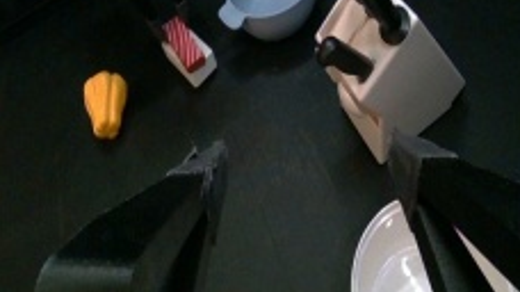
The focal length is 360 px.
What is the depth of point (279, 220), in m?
0.35
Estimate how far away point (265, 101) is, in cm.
42.2
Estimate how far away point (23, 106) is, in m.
0.51
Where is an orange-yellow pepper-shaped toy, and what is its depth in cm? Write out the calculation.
Location: (106, 94)
Edges: (85, 104), (124, 104)
Size in the image = 124 - 85 = 39 px
Physical size ~ 4.5 cm
Depth = focal length * physical size / size in the image = 360 * 4.5 / 39 = 41.5 cm
